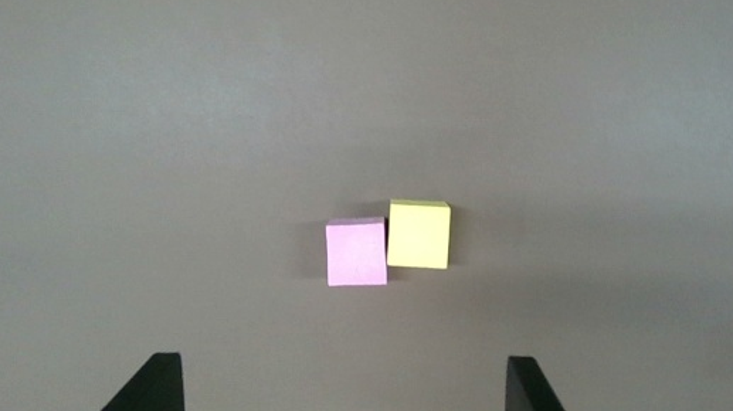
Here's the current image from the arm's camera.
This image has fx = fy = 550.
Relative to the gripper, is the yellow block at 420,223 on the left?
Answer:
no
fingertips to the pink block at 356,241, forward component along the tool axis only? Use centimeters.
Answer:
That'd be 38.9 centimetres.
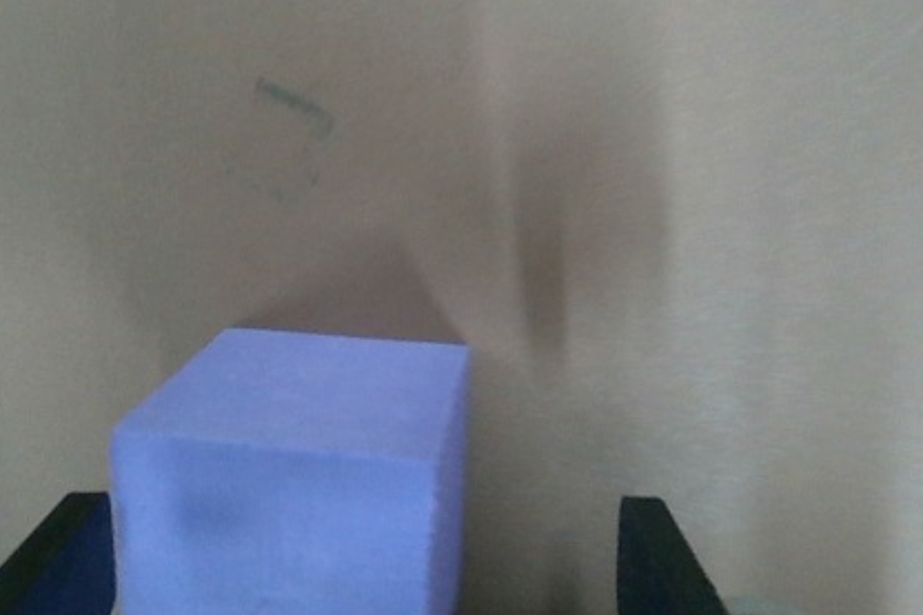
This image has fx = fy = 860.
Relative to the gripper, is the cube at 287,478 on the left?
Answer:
yes
